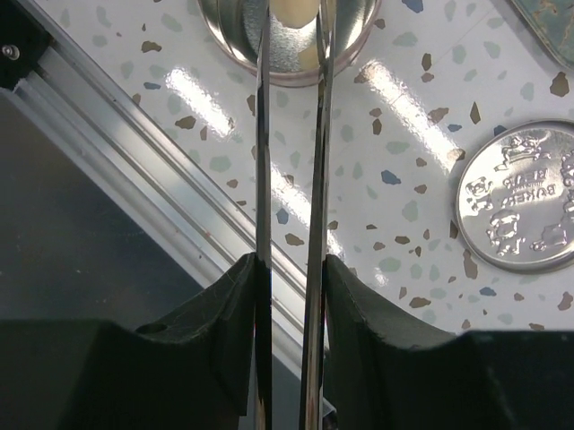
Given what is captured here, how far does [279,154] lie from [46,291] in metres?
0.305

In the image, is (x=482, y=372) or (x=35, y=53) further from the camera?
(x=35, y=53)

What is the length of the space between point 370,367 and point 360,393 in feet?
0.039

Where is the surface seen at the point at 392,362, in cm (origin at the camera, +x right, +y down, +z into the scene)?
(1.4, 2.0, 4.8)

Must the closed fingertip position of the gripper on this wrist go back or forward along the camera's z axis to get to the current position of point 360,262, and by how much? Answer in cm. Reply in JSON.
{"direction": "forward", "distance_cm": 19.8}

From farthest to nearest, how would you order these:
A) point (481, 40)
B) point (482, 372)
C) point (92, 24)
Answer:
point (92, 24) → point (481, 40) → point (482, 372)

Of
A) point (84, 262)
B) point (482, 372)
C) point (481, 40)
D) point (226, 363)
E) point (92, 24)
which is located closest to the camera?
point (482, 372)

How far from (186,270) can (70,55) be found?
0.769ft

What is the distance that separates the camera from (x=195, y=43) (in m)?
0.316

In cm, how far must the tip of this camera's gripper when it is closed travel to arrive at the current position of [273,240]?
20.3

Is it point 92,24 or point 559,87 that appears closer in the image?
point 559,87

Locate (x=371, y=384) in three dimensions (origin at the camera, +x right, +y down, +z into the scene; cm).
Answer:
(1.3, 2.8, 6.0)

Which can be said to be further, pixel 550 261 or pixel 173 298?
pixel 173 298

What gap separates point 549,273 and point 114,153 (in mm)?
431

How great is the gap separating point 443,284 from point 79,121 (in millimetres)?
391

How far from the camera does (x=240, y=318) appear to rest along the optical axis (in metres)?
0.095

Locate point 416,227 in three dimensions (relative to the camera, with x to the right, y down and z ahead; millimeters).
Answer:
(116, 6, 333)

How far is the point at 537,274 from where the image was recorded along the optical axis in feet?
1.058

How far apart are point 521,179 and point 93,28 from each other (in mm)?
413

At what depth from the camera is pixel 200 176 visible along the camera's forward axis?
0.344 m

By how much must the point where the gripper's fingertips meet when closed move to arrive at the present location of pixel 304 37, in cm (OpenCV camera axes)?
(1.0, -16.5, 13.3)

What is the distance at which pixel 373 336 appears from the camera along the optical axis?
0.218 feet

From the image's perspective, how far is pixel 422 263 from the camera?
34.1 cm

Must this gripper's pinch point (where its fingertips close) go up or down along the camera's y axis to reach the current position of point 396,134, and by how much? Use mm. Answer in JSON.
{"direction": "up", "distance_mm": 95}

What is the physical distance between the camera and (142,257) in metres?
0.368

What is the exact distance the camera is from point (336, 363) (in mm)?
106

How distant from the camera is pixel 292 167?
33.3 cm
